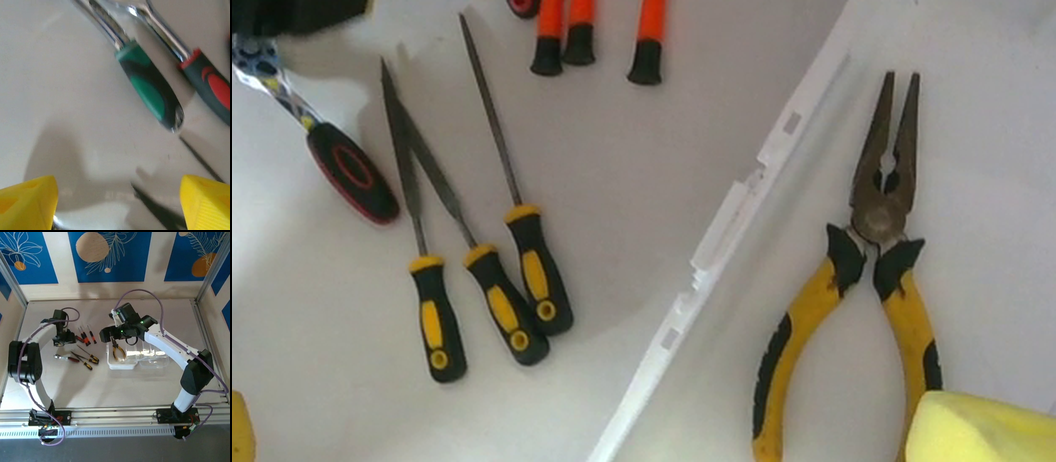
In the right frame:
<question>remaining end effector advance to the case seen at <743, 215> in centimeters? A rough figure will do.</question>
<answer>12 cm</answer>
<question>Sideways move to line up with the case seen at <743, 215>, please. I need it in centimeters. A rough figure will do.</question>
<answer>5 cm right</answer>
